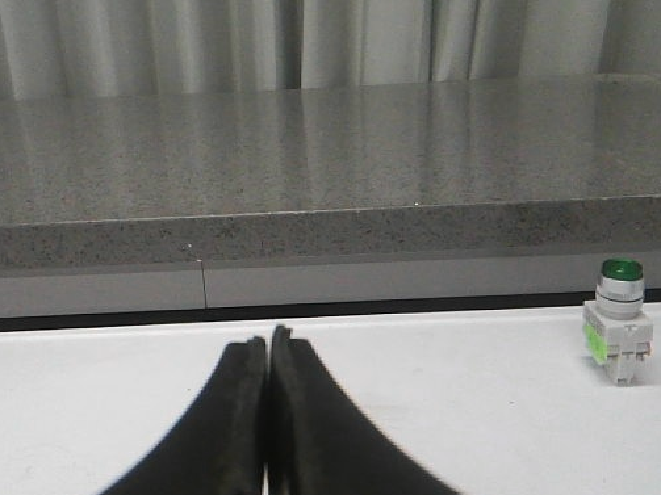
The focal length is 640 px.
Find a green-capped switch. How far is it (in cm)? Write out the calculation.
Location: (619, 321)
Edge pixels: (617, 258), (617, 384)
Span in the image = 384 - 258 = 126 px
Actual span ≈ 8.4 cm
Distance from the camera = focal length * actual span / span in the image = 640 * 8.4 / 126 = 42.7 cm
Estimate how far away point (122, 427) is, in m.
0.427
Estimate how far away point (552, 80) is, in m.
0.984
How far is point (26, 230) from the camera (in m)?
0.518
